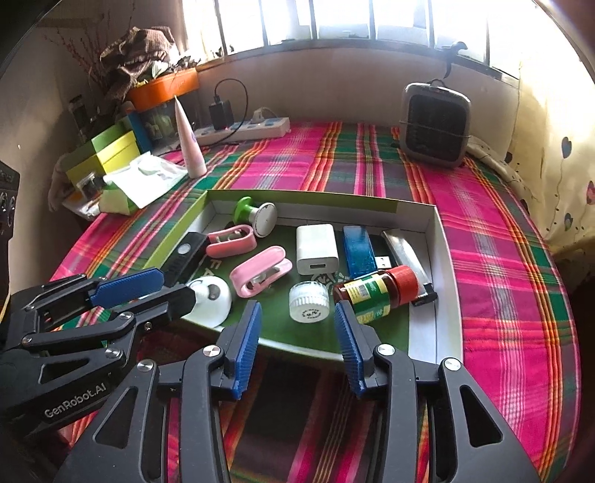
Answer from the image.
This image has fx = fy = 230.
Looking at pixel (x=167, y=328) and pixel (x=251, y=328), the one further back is pixel (x=167, y=328).
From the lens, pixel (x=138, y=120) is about 476 millimetres away.
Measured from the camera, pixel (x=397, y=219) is 202 millimetres away.
